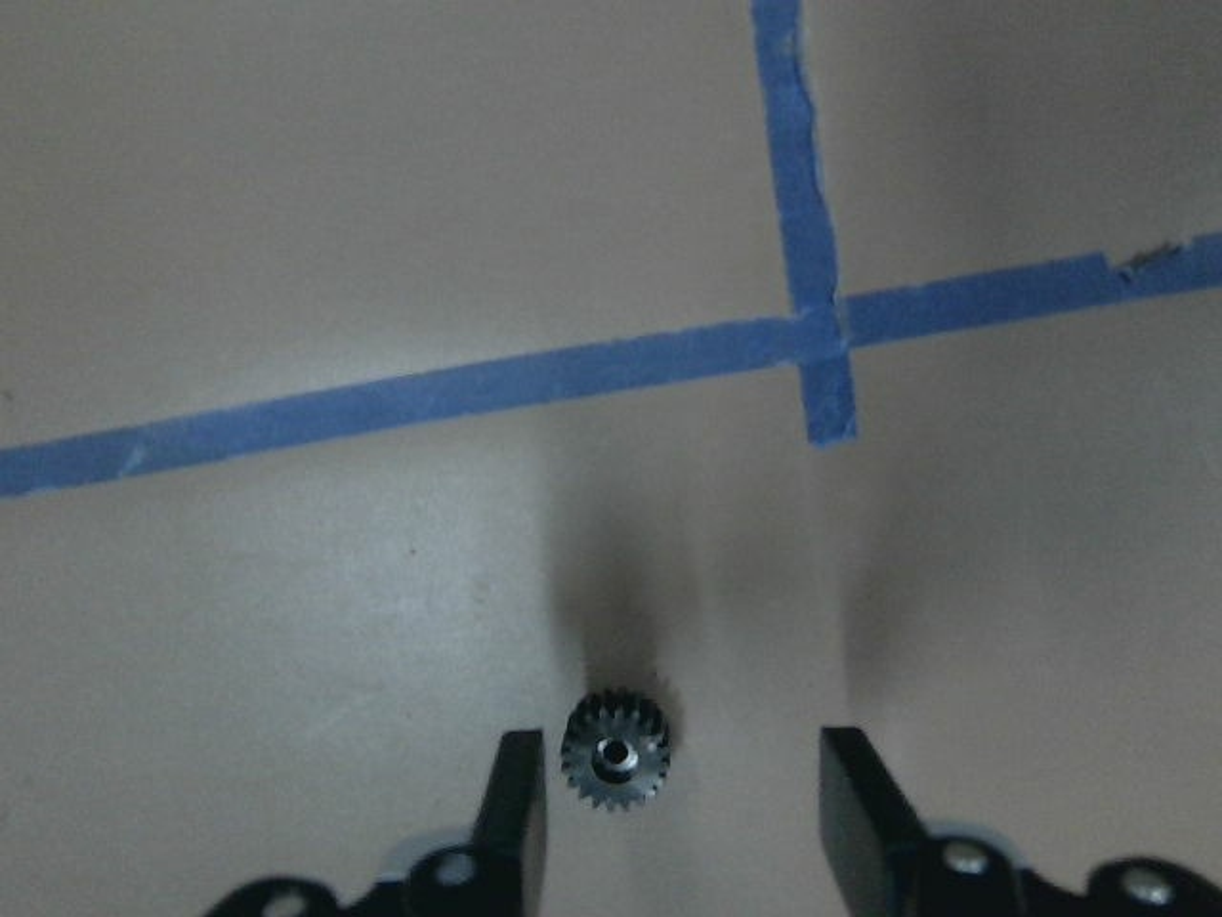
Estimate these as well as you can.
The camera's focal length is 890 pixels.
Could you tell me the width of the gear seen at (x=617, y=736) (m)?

Approximately 0.021 m.

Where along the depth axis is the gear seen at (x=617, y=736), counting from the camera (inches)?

6.9 in.

